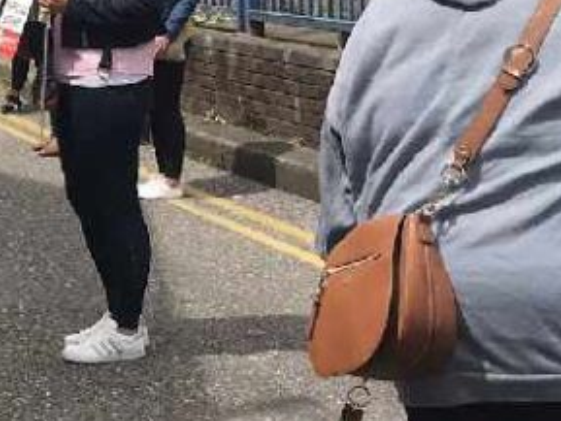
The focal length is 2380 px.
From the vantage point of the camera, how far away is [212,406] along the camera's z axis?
24.7ft

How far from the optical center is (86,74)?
7.96 metres

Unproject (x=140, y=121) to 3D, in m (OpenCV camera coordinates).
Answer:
(-0.48, -0.31, 8.19)

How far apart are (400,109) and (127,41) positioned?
14.0 ft

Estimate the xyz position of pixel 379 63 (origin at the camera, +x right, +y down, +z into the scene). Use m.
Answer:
(0.16, -0.23, 3.81)

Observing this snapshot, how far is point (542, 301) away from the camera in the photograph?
363 centimetres

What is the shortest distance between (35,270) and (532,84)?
6.68 metres

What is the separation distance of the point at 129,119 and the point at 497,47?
4381mm

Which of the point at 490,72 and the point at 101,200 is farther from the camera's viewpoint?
the point at 101,200

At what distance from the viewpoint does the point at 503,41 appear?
3.70 meters

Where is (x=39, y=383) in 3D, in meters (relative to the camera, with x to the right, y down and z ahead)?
(-0.79, 0.57, 7.85)

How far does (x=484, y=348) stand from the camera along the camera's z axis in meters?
3.65

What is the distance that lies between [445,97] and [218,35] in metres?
12.0

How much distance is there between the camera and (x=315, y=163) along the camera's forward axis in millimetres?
13031

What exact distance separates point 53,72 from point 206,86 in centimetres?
754

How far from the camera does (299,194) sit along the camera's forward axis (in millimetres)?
13069

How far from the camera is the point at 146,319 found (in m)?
9.02

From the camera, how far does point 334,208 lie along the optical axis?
13.1ft

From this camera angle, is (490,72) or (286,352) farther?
(286,352)

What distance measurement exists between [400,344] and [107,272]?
4552 mm
